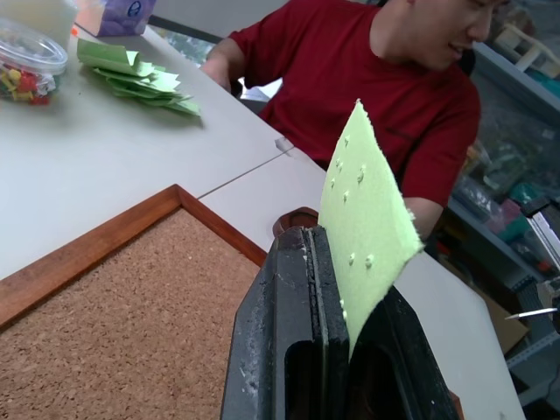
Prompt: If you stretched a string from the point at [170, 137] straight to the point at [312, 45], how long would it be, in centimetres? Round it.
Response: Roughly 48 cm.

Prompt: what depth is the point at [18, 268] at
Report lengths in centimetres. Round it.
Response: Approximately 17 cm.

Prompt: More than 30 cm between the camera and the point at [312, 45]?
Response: yes

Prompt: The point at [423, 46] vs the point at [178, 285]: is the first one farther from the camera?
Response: yes

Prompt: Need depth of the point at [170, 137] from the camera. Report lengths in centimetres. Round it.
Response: The camera is 37 cm from the point at [170, 137].

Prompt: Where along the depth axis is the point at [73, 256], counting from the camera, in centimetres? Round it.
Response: Close to 19 cm.

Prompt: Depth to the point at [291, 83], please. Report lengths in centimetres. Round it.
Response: Somewhere near 75 cm.

